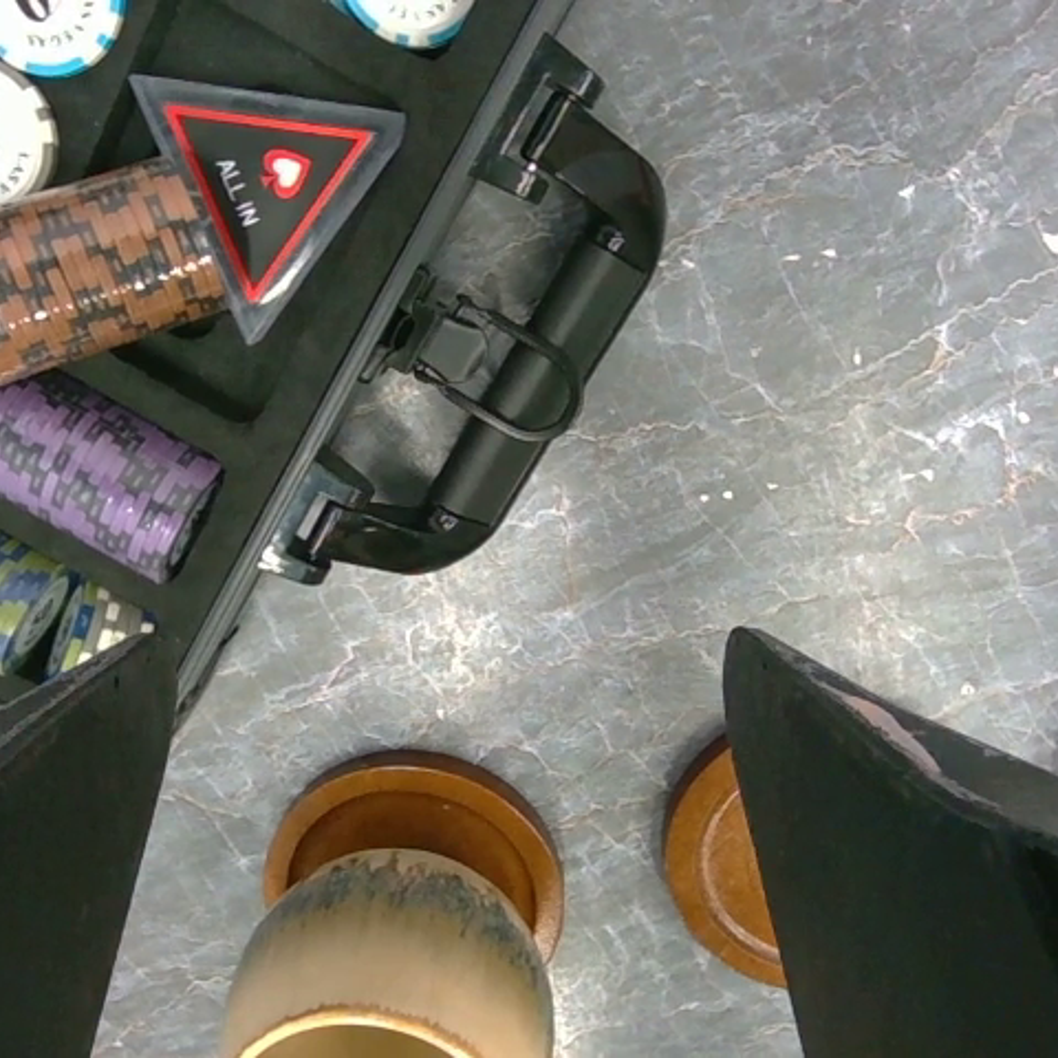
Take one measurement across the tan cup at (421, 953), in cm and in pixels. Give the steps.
Actual size ~ 8.9 cm
Opposite edges: (245, 953), (538, 953)
Size in the image = 538 - 245 = 293 px
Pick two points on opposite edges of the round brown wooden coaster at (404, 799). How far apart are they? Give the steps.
Actual size ~ 9.9 cm
Opposite edges: (286, 816), (561, 870)
Size in the image = sqrt((561 - 286)**2 + (870 - 816)**2) = 280 px
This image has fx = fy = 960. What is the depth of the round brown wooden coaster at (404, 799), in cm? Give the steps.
Distance = focal length * actual size / size in the image = 960 * 9.9 / 280 = 33.9 cm
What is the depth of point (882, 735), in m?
0.098
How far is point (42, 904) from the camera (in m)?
0.102
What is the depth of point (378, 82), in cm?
23.1
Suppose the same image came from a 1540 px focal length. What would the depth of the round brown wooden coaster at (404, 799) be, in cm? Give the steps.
Distance = focal length * actual size / size in the image = 1540 * 9.9 / 280 = 54.5 cm
